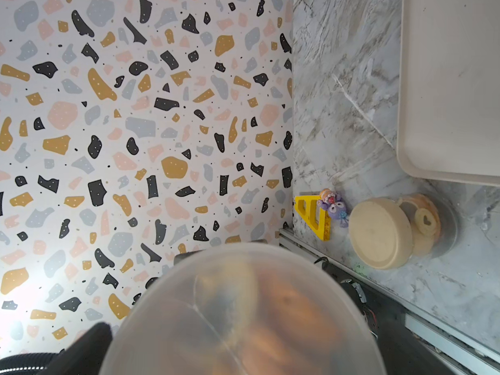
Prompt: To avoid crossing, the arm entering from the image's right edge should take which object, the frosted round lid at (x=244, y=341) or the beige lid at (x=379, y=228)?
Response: the beige lid

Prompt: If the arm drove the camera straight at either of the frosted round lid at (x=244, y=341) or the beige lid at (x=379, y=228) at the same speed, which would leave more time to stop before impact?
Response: the beige lid

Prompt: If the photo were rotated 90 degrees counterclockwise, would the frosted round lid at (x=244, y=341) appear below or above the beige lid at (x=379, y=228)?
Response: below

